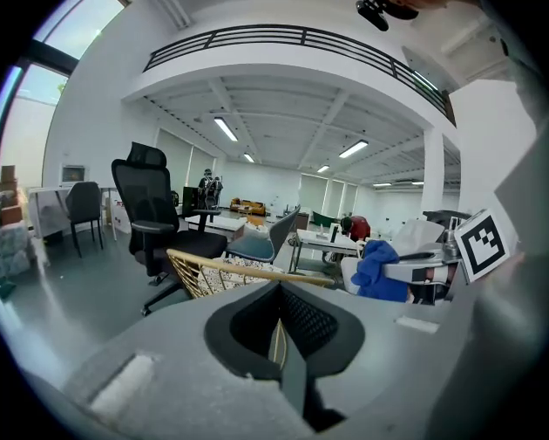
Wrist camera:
**Say which is more distant from the camera: pixel <333, 191> or pixel <348, 264>.**
pixel <333, 191>

**If you measured from the camera, how much farther would pixel <302, 113> be than pixel <260, 248>?**
4ft

**Ranking pixel <294, 183> and pixel <311, 140> by distance from the camera, which comes out farther?**
pixel <294, 183>

**Depth reading at pixel <287, 190>?**
17ft

